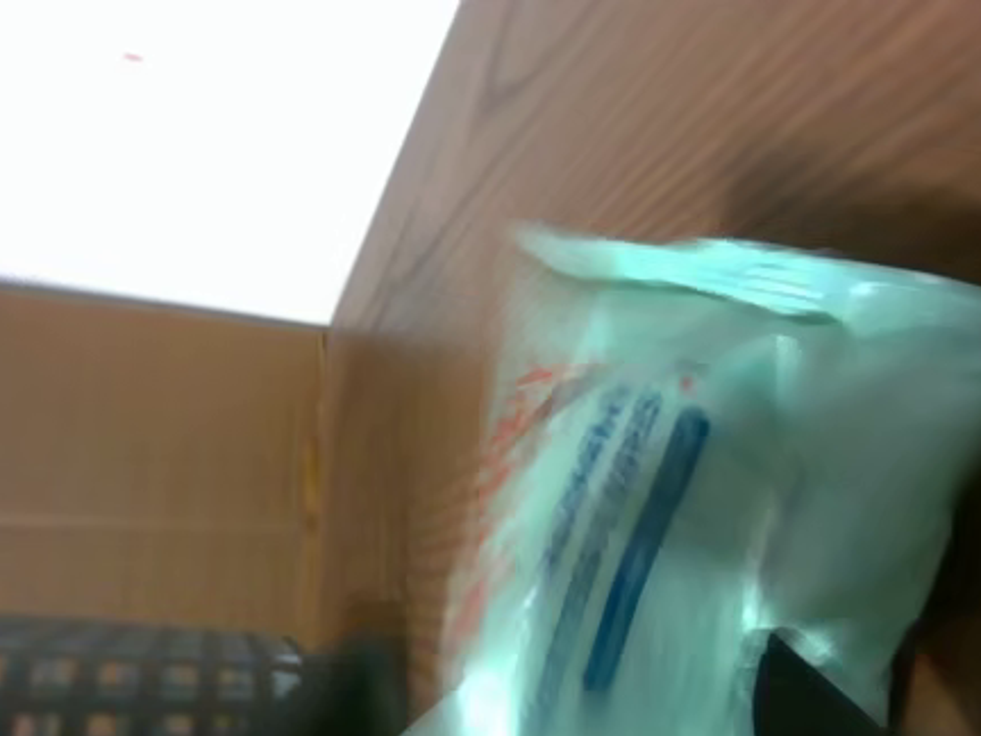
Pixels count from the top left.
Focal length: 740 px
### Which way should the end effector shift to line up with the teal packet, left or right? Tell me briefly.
Easy: right.

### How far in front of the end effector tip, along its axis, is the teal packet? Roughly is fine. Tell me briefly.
The teal packet: 17 millimeters.

